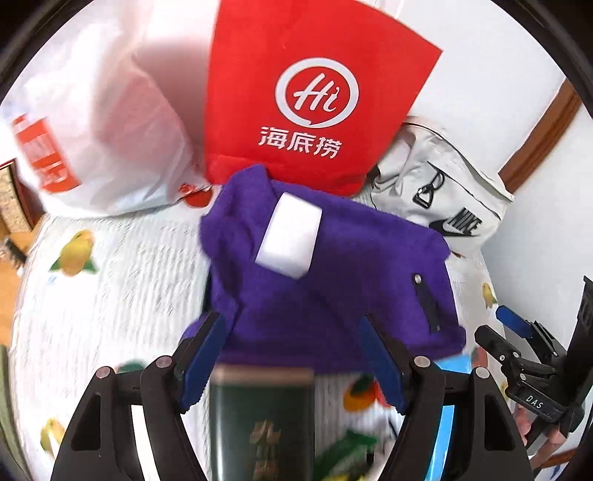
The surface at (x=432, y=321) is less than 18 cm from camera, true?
No
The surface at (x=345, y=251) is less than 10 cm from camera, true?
No
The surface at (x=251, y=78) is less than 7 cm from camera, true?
No
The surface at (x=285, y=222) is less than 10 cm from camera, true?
No
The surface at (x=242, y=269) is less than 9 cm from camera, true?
No
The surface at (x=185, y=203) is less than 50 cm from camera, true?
Yes
